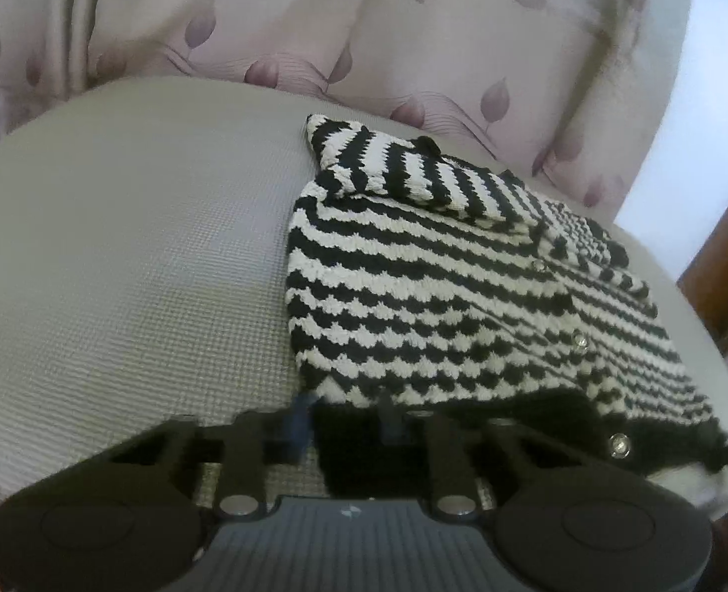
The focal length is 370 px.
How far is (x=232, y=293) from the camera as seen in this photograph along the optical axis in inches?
7.67

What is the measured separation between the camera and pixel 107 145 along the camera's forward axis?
274mm

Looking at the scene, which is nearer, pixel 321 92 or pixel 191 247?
pixel 191 247

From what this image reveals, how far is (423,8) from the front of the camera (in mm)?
429

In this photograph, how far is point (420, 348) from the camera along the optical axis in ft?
0.65

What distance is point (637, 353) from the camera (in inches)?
11.51

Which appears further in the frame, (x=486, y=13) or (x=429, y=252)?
(x=486, y=13)

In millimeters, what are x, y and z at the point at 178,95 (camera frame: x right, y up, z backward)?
(-255, 286, -420)

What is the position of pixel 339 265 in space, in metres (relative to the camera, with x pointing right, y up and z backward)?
(-0.015, 0.019, -0.227)

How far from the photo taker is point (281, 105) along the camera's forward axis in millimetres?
472

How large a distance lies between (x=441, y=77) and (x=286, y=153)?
0.34 m

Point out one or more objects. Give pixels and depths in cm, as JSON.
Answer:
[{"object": "cardigan", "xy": [433, 295], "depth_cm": 23.4}]

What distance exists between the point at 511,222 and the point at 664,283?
0.49 m

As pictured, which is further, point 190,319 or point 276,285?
point 276,285

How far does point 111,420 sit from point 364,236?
0.20m

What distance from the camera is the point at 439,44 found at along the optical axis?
1.575 ft

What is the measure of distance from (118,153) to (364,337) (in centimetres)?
28.4

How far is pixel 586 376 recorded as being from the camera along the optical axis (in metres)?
0.23
